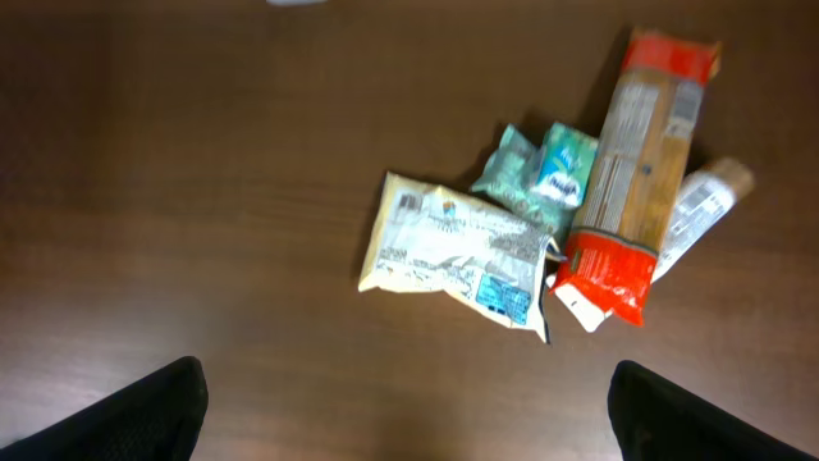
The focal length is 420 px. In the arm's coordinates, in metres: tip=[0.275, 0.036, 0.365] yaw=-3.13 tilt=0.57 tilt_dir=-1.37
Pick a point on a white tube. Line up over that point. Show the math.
White tube: pixel (707, 202)
Going straight down, the gripper lands at: (449, 303)
Gap right in the image ≈ 0.250 m
Gap up in the image ≈ 0.099 m
Image right, in the arm's axes = (cos(yaw), sin(yaw)) = (cos(-3.13), sin(-3.13)) = (-1.000, -0.012)
Image up, in the arm's axes = (-sin(yaw), cos(yaw)) = (0.012, -1.000)
Move = gap right × image right + gap up × image up = 0.250 × (-1.000, -0.012) + 0.099 × (0.012, -1.000) = (-0.249, -0.102) m
Target = tip + move = (0.275, 0.036) + (-0.249, -0.102) = (0.026, -0.066) m
Distance to move = √((-0.249)² + (-0.102)²) = 0.269 m
Lined up before moving (within 0.02 m)? 0.269 ≥ 0.02, so no
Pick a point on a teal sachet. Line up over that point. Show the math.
Teal sachet: pixel (544, 163)
Going straight down, the gripper lands at: (449, 303)
Gap right in the image ≈ 0.098 m
Gap up in the image ≈ 0.140 m
Image right, in the arm's axes = (cos(yaw), sin(yaw)) = (cos(-3.13), sin(-3.13)) = (-1.000, -0.012)
Image up, in the arm's axes = (-sin(yaw), cos(yaw)) = (0.012, -1.000)
Move = gap right × image right + gap up × image up = 0.098 × (-1.000, -0.012) + 0.140 × (0.012, -1.000) = (-0.096, -0.141) m
Target = tip + move = (0.275, 0.036) + (-0.096, -0.141) = (0.179, -0.105) m
Distance to move = √((-0.096)² + (-0.141)²) = 0.171 m
Lined up before moving (within 0.02 m)? 0.171 ≥ 0.02, so no
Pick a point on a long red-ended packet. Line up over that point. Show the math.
Long red-ended packet: pixel (646, 153)
Going straight down, the gripper lands at: (449, 303)
Gap right in the image ≈ 0.196 m
Gap up in the image ≈ 0.148 m
Image right, in the arm's axes = (cos(yaw), sin(yaw)) = (cos(-3.13), sin(-3.13)) = (-1.000, -0.012)
Image up, in the arm's axes = (-sin(yaw), cos(yaw)) = (0.012, -1.000)
Move = gap right × image right + gap up × image up = 0.196 × (-1.000, -0.012) + 0.148 × (0.012, -1.000) = (-0.194, -0.150) m
Target = tip + move = (0.275, 0.036) + (-0.194, -0.150) = (0.081, -0.114) m
Distance to move = √((-0.194)² + (-0.150)²) = 0.245 m
Lined up before moving (within 0.02 m)? 0.245 ≥ 0.02, so no
